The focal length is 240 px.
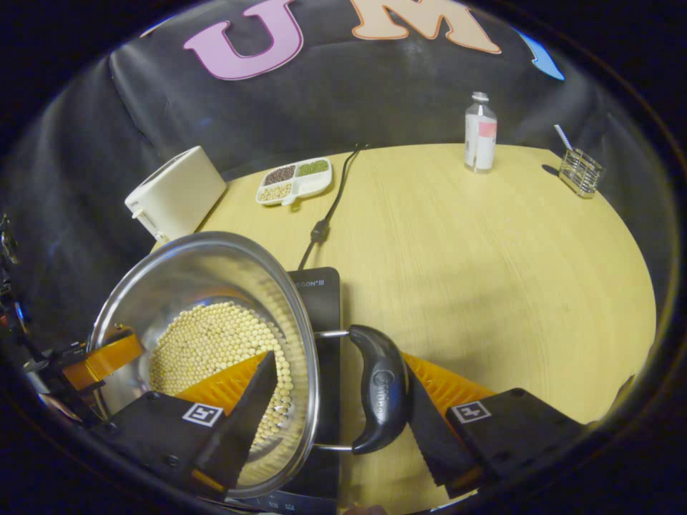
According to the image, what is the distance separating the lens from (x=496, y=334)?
0.196 meters

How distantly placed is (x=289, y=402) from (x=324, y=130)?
588mm

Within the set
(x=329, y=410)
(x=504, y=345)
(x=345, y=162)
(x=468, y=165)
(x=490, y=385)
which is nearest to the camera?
(x=329, y=410)

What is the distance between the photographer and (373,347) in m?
0.114

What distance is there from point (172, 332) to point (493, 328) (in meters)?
0.354

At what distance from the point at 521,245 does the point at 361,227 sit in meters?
0.246

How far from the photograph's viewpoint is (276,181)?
448 mm

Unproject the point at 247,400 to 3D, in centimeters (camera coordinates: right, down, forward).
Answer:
(-4.3, 7.4, 7.9)

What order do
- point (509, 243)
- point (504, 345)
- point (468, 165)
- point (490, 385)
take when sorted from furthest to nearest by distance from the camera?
1. point (468, 165)
2. point (509, 243)
3. point (504, 345)
4. point (490, 385)

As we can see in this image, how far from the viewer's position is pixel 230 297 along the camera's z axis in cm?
20.8

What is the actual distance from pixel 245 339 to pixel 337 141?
1.748 ft

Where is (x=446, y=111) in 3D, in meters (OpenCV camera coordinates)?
(0.255, -0.404, 0.415)

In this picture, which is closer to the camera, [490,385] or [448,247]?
[490,385]

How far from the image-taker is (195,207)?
39.5 centimetres

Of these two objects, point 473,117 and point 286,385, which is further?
point 473,117

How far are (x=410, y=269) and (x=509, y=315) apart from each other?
141 millimetres

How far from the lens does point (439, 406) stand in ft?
0.238

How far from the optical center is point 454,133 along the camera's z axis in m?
0.465

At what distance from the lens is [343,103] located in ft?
1.381

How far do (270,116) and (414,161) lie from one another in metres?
0.358

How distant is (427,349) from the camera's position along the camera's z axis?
0.206m

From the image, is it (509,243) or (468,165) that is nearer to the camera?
(509,243)

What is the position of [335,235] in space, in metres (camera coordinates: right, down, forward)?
(-0.012, -0.036, 0.338)
